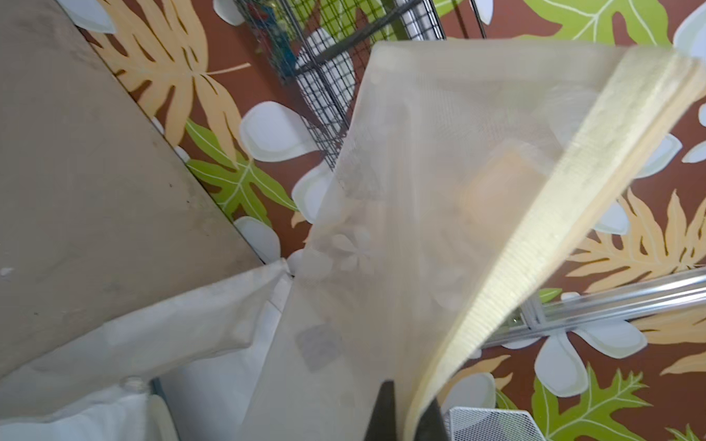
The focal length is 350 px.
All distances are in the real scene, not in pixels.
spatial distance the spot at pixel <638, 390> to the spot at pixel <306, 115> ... 54.2 centimetres
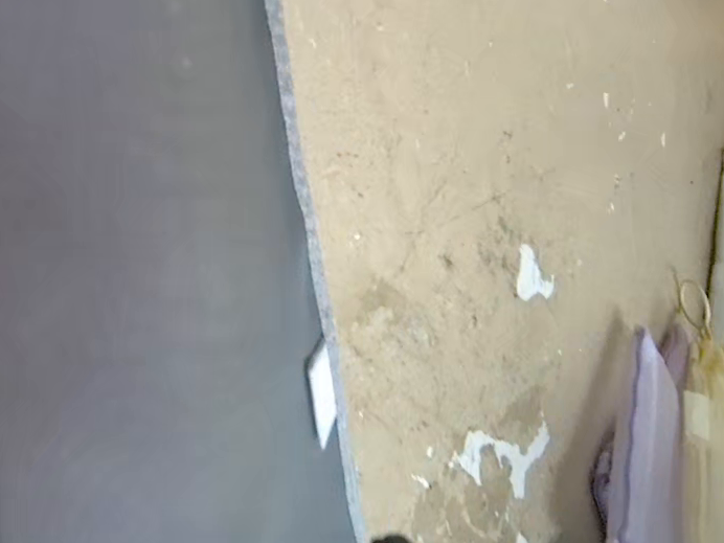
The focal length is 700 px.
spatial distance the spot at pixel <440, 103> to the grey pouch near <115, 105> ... 13.9 centimetres
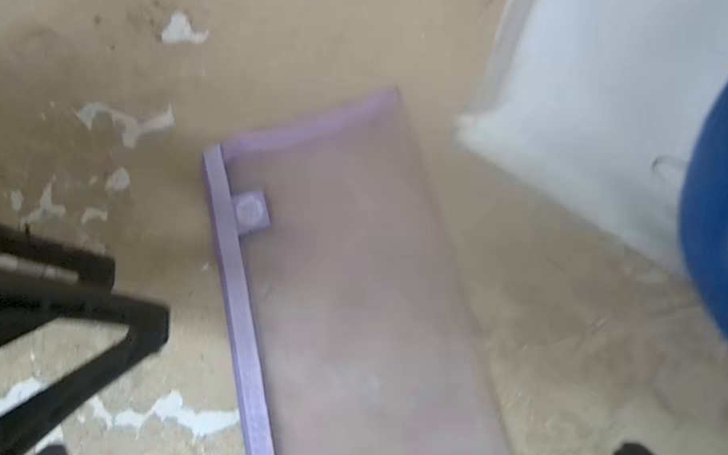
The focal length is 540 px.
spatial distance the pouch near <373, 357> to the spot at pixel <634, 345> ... 12.2 centimetres
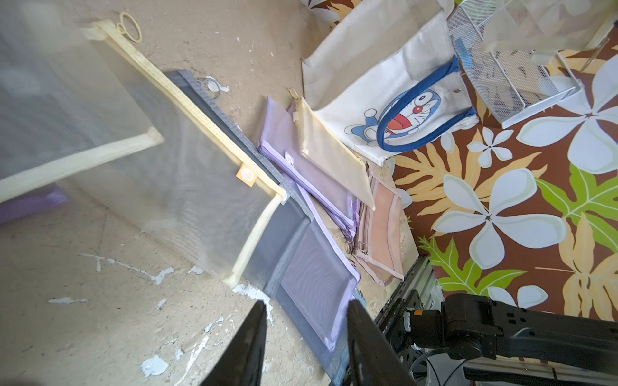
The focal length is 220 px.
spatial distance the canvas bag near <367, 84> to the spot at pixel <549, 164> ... 50.0 centimetres
